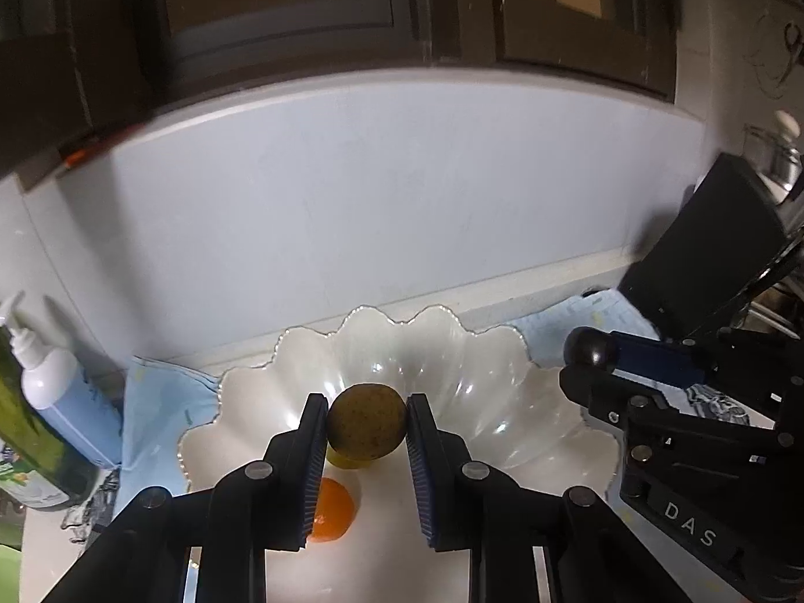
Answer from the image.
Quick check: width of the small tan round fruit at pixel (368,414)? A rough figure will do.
1 inch
